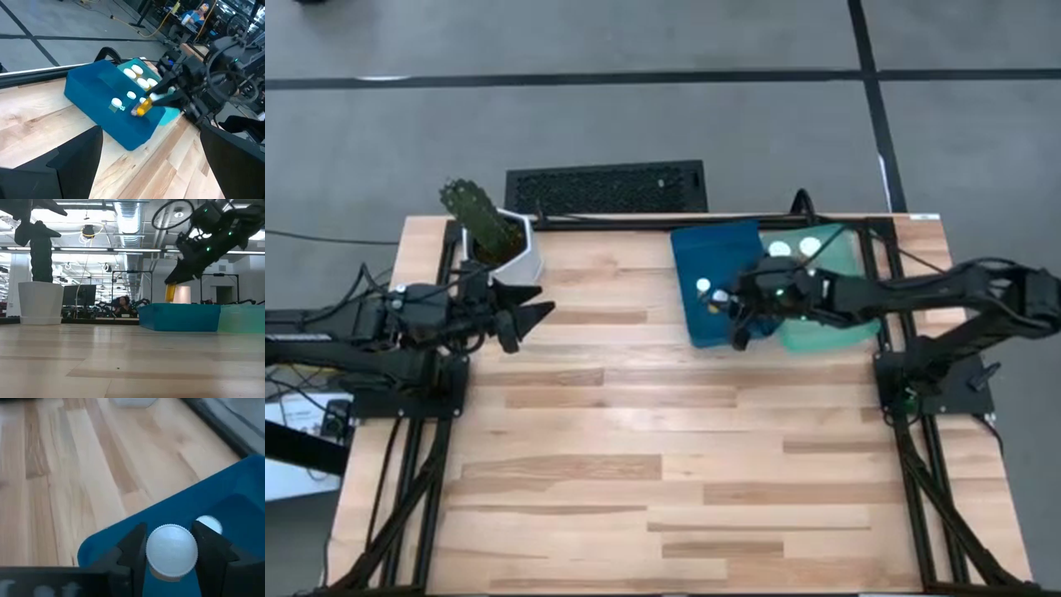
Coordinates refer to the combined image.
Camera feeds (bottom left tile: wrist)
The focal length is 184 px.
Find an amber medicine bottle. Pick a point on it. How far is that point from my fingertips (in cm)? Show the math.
Where the fingertips would meet: at (164, 526), depth ≈ 10.9 cm
Amber medicine bottle: at (171, 550), depth ≈ 8.9 cm
Forward = object depth - fingertip depth = 8.9 - 10.9 = -2.0 cm
Right of the fingertips ≈ 0.2 cm
Down from the fingertips ≈ 0.8 cm
Total distance = √(forward² + right² + down²) = √((-2.0)² + 0.2² + 0.8²) = 2.2 cm
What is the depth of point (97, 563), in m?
0.06
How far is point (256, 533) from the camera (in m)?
0.26
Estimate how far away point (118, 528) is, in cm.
19.1
